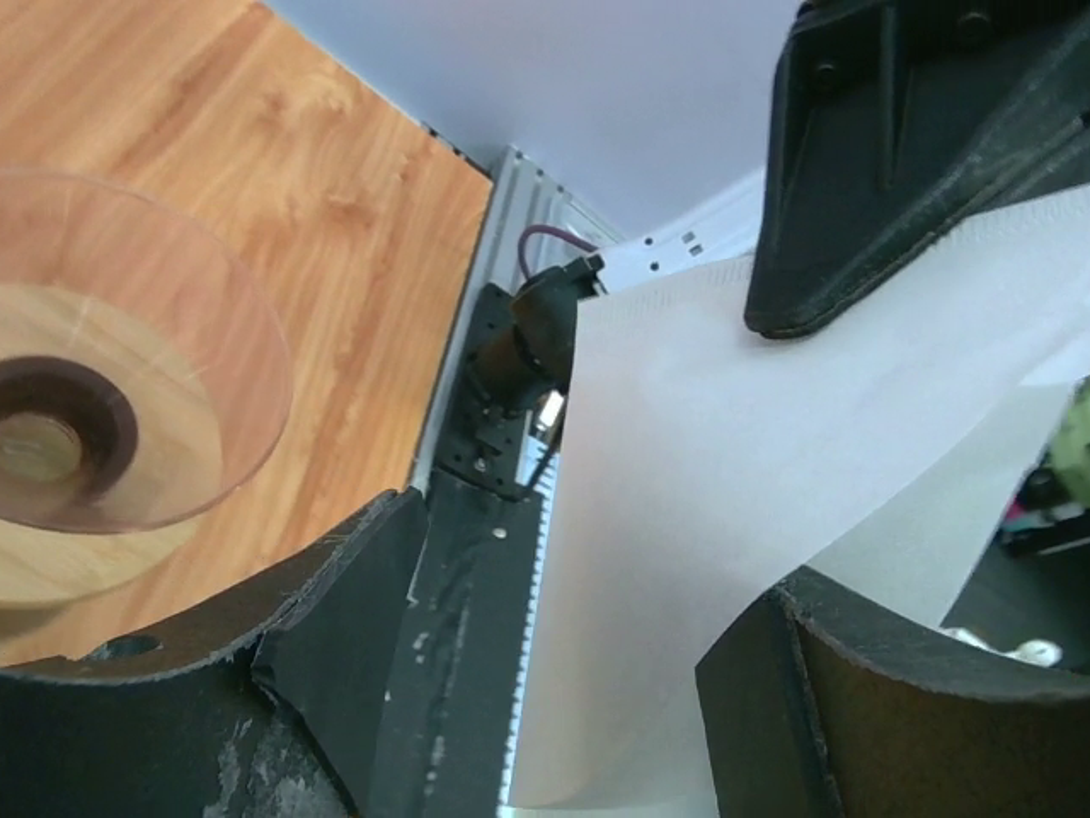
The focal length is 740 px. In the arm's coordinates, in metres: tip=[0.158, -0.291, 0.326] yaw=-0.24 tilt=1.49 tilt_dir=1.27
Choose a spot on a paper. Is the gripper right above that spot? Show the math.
Paper: pixel (745, 452)
Where the gripper would land: (542, 502)
Error right in the picture ≈ 0.013 m
Error up in the picture ≈ -0.002 m
Picture right, in the arm's axes = (cos(yaw), sin(yaw)) = (cos(-0.24), sin(-0.24)) = (0.971, -0.238)
Picture up, in the arm's axes = (-sin(yaw), cos(yaw)) = (0.238, 0.971)
Move = error right × picture right + error up × picture up = 0.013 × (0.971, -0.238) + (-0.002) × (0.238, 0.971) = (0.012, -0.005) m
New position = tip + move = (0.158, -0.291) + (0.012, -0.005) = (0.170, -0.296) m
Length of the move = √(0.012² + (-0.005)²) = 0.013 m
Lined up (within 0.02 m)? 0.013 < 0.02, so yes
